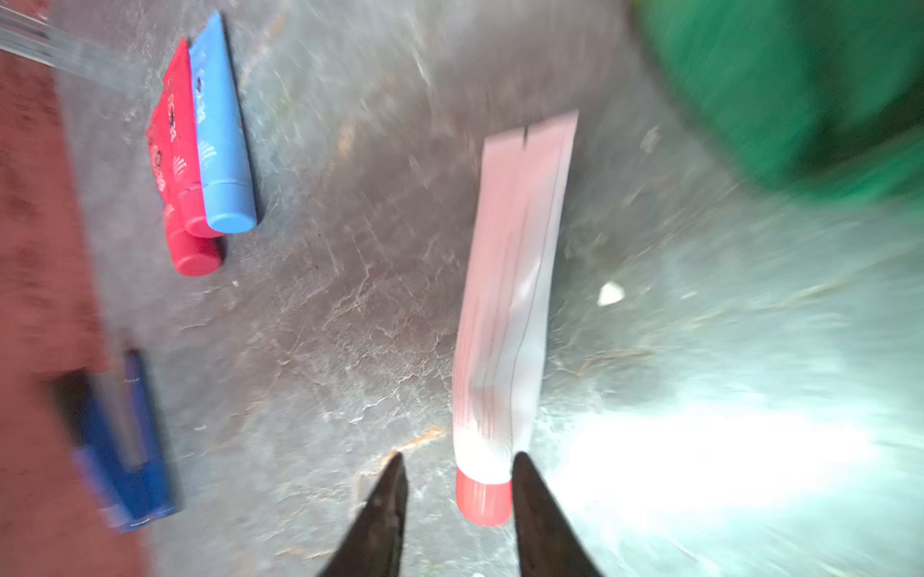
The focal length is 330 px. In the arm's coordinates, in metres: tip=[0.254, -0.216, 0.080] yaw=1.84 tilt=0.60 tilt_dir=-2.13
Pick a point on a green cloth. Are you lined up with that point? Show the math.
Green cloth: at (797, 77)
Spot straight below the gripper: (506, 408)
Offset right in the picture ≈ 0.096 m
Offset up in the picture ≈ 0.114 m
Picture right, in the arm's axes = (cos(yaw), sin(yaw)) = (cos(1.84), sin(1.84)) = (-0.266, 0.964)
Picture up, in the arm's axes = (-sin(yaw), cos(yaw)) = (-0.964, -0.266)
Move = offset right × picture right + offset up × picture up = 0.096 × (-0.266, 0.964) + 0.114 × (-0.964, -0.266) = (-0.135, 0.062) m
Target = tip + move = (0.254, -0.216) + (-0.135, 0.062) = (0.119, -0.154) m
Length of the move = √((-0.135)² + 0.062²) = 0.149 m
Lined up (within 0.02 m)? 0.149 ≥ 0.02, so no
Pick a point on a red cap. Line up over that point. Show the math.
Red cap: at (485, 501)
Spot straight below the gripper: (506, 408)
Offset right in the picture ≈ -0.007 m
Offset up in the picture ≈ -0.037 m
Picture right, in the arm's axes = (cos(yaw), sin(yaw)) = (cos(1.84), sin(1.84)) = (-0.266, 0.964)
Picture up, in the arm's axes = (-sin(yaw), cos(yaw)) = (-0.964, -0.266)
Move = offset right × picture right + offset up × picture up = -0.007 × (-0.266, 0.964) + (-0.037) × (-0.964, -0.266) = (0.038, 0.003) m
Target = tip + move = (0.254, -0.216) + (0.038, 0.003) = (0.292, -0.213) m
Length of the move = √(0.038² + 0.003²) = 0.038 m
Lined up before moving (within 0.02 m)? 0.038 ≥ 0.02, so no
